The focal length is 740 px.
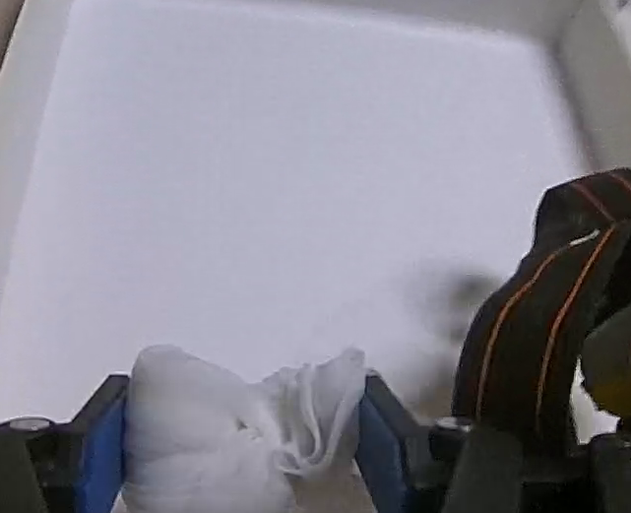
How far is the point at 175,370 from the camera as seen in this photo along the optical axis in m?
0.137

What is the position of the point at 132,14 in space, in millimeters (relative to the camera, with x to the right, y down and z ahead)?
(-88, -118, 336)

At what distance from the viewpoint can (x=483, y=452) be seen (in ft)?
0.321

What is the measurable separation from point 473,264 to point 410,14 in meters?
0.143

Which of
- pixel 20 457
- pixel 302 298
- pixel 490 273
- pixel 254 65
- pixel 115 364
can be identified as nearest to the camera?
pixel 20 457

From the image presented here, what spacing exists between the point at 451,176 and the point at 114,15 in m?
0.178

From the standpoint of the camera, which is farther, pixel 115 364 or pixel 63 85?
pixel 63 85

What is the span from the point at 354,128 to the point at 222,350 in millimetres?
123

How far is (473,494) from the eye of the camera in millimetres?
86

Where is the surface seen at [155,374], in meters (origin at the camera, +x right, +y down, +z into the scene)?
(-0.030, 0.023, 0.136)

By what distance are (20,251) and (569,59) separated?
0.293m

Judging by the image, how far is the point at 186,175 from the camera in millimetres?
297

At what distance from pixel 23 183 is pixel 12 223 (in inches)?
0.80

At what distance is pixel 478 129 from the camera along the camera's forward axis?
0.343m

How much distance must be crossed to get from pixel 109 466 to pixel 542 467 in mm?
69

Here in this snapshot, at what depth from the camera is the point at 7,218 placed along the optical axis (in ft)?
0.839

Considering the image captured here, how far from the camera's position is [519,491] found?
87 mm

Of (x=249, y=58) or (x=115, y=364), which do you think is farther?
(x=249, y=58)

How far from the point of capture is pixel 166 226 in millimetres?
284

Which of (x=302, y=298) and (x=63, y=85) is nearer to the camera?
(x=302, y=298)

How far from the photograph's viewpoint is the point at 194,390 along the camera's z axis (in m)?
0.135

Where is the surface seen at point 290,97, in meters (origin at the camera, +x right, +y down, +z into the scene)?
(-0.011, -0.072, 0.330)

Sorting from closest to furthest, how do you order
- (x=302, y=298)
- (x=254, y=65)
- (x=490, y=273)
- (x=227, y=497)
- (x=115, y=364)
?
1. (x=227, y=497)
2. (x=115, y=364)
3. (x=302, y=298)
4. (x=490, y=273)
5. (x=254, y=65)
